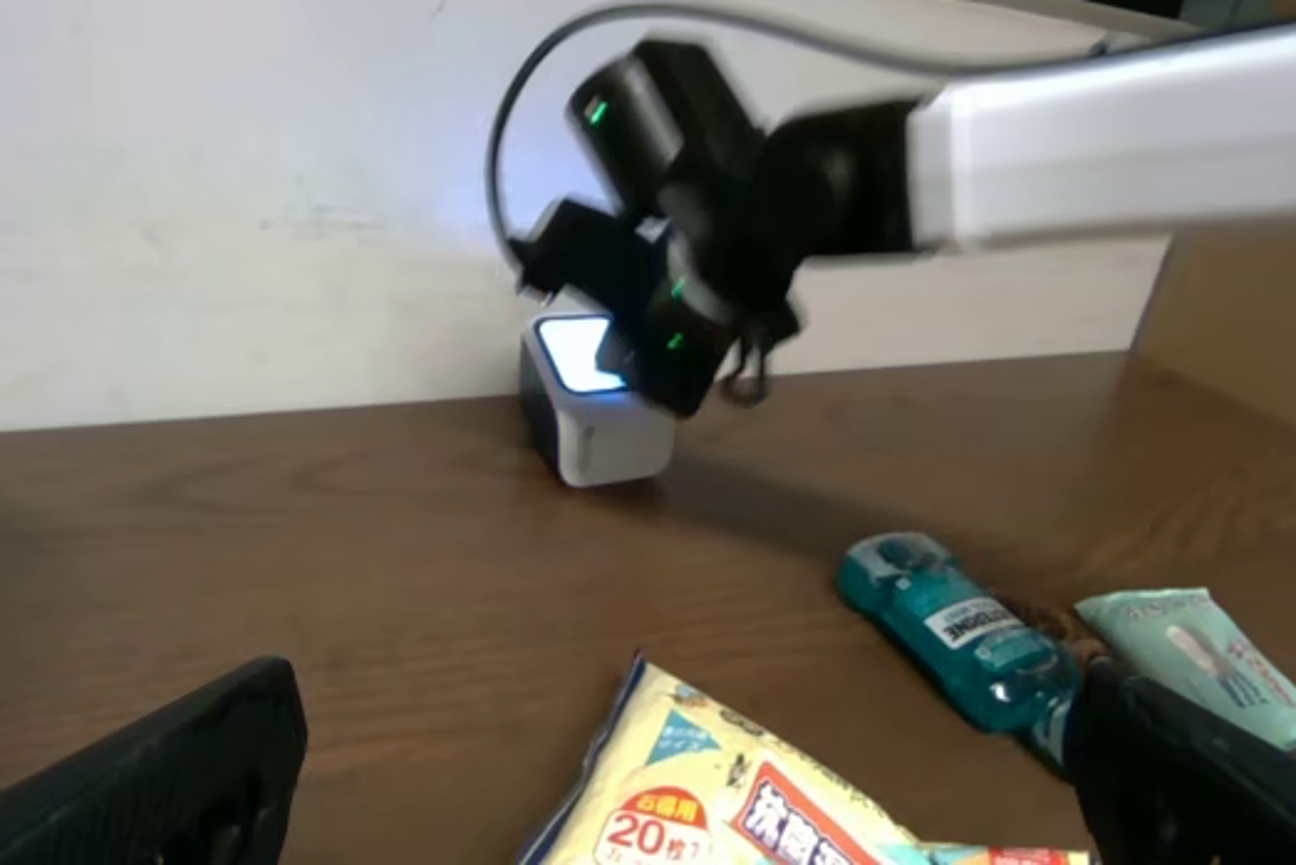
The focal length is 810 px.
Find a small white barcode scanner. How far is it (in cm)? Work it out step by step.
Pixel: (600, 432)
Opposite edges: (530, 323), (634, 477)
Size in pixels = sqrt((634 - 530)^2 + (477 - 323)^2) = 186 px
Real size ≈ 13.8 cm
Distance from the camera = focal length * real size / size in pixels = 810 * 13.8 / 186 = 60.1 cm
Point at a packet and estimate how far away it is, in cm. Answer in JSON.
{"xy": [1165, 628], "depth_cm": 46.0}
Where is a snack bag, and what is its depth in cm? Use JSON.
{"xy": [700, 791], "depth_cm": 29.3}
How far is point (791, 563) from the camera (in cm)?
52.6
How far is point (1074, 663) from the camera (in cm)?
41.9
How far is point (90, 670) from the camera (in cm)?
37.1
